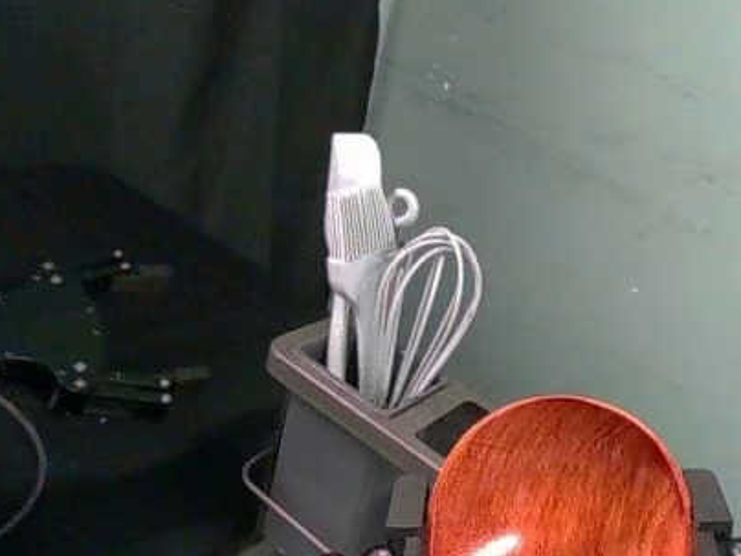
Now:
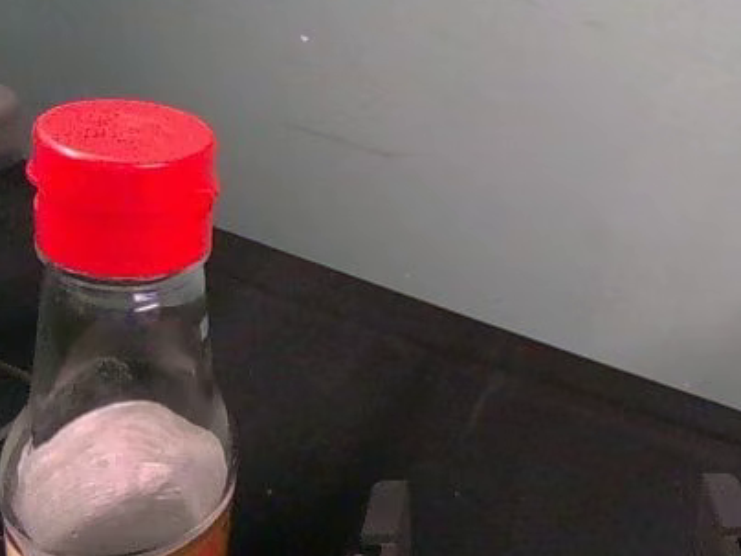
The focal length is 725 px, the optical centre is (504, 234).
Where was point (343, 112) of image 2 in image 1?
[655, 351]
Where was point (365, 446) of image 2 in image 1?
out of view
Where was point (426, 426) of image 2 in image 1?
out of view
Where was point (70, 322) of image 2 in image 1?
moved
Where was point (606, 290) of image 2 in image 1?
out of view
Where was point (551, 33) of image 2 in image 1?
out of view
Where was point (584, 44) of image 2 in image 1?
out of view
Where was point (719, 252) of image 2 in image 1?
out of view
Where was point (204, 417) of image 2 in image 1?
out of view
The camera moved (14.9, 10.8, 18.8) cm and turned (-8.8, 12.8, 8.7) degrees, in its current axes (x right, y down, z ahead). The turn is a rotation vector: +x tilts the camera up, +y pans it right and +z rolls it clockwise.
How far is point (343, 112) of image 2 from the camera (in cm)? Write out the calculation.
Match in image 1: (655, 351)
Lens distortion: small
With the camera's turn undone = (655, 351) rotated by (8.8, -12.8, -8.7) degrees = (497, 226)
Shift in x = 497 - 343 = 154 px
Pixels from centre = 497 - 504 = -7 px
Depth = (focal length * move right - pixels from centre * move ahead) / shift = (725 * 14.9 - (-7) * 18.8) / 154 = (10802.5 - (-131.6)) / 154 = 10934.1 / 154 = 71.0 cm
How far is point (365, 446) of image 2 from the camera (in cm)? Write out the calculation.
Match in image 1: out of view, so can't triangulate
Estimated depth ~ 30.5 cm
